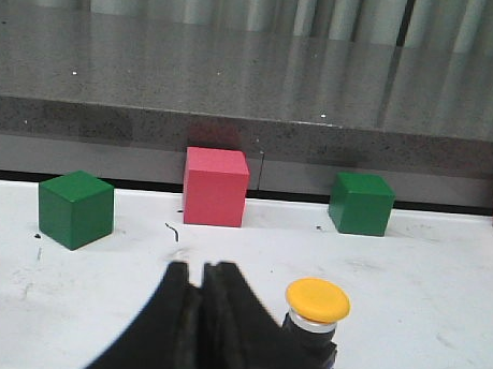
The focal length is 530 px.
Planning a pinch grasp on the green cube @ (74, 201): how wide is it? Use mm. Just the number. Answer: 64
